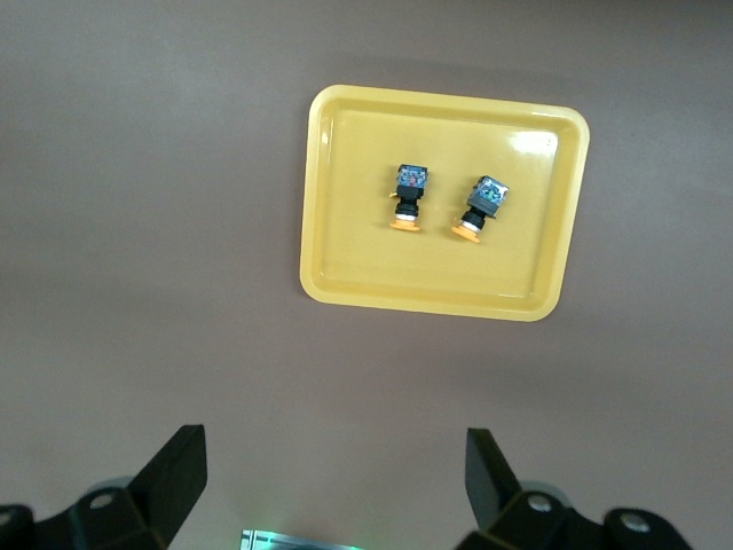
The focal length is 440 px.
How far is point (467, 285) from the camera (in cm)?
59.6
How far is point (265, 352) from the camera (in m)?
0.62
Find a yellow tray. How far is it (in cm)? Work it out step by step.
Location: (364, 131)
Opposite edges: (304, 191), (573, 216)
Apparent span = √((573 - 304)² + (216 - 191)²) = 270 px
True span ≈ 33.6 cm
Depth = focal length · true span / apparent span = 440 · 33.6 / 270 = 54.8 cm
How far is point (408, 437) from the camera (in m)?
0.64
